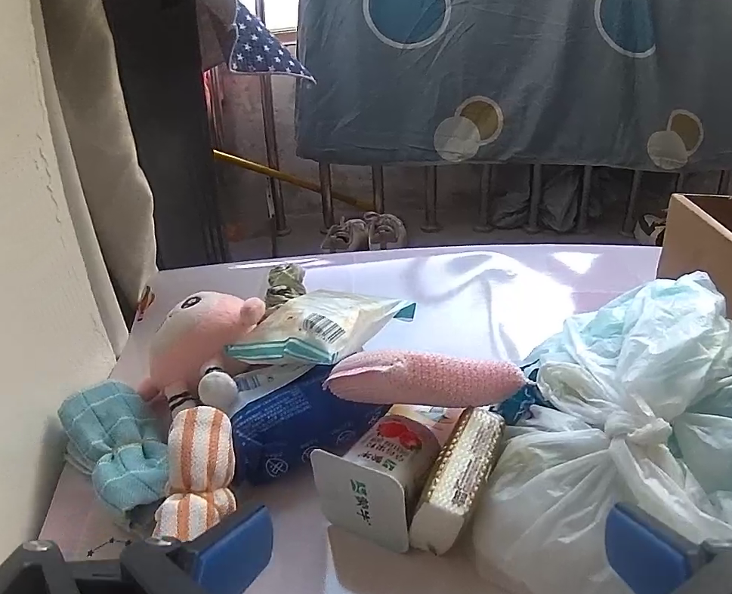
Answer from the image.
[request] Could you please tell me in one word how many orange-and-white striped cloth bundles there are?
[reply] One
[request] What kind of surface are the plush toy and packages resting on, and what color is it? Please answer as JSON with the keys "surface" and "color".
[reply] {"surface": "tabletop", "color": "white"}
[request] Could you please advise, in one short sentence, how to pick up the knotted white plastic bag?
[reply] Grip it gently by the knot and lift slowly so the thin plastic doesn't tear.
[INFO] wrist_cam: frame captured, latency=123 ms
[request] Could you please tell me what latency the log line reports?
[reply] 123 ms
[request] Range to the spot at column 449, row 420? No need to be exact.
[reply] 33 centimeters.
